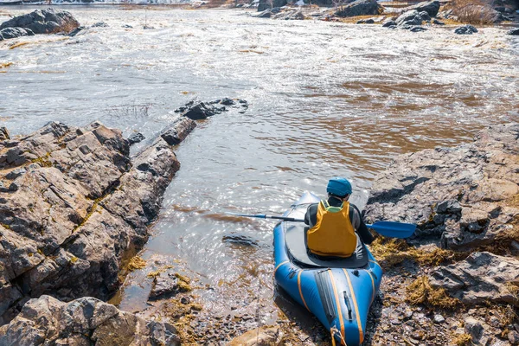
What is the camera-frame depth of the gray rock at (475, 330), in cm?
419.9
